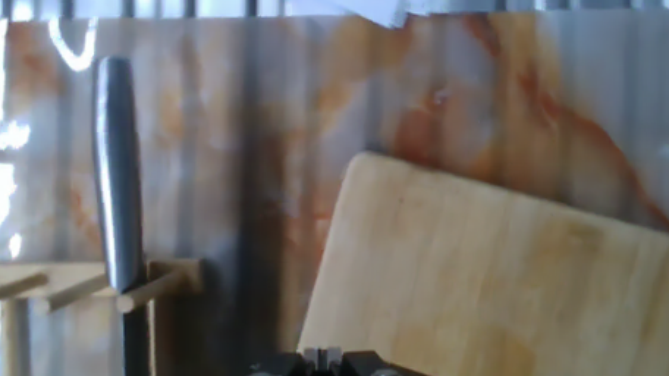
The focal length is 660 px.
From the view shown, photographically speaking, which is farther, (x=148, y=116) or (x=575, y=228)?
(x=148, y=116)

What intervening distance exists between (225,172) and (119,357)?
0.138m

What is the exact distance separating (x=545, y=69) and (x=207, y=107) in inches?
8.52

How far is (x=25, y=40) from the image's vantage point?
43.0cm

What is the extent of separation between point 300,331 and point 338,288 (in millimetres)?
44

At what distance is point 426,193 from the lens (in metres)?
0.405

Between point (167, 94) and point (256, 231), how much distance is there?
105 millimetres

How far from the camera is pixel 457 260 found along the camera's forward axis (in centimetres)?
40.5

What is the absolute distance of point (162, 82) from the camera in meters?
0.428

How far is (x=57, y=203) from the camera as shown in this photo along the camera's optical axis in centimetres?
43.2

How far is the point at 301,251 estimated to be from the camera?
16.79 inches

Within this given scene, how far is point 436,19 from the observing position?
1.380 feet

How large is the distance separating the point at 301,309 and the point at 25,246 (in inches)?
7.24

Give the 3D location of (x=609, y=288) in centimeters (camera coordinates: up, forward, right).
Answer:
(-6.1, 40.2, 16.6)

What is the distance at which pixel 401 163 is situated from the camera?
15.94 inches

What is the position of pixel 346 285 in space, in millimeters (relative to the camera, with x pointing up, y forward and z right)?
(-60, 407, 8)

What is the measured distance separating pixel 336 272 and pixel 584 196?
164 mm

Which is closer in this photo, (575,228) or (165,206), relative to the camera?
(575,228)

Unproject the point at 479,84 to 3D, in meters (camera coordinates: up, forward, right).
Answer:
(0.066, 0.420, 0.092)

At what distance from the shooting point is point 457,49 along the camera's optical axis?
420mm
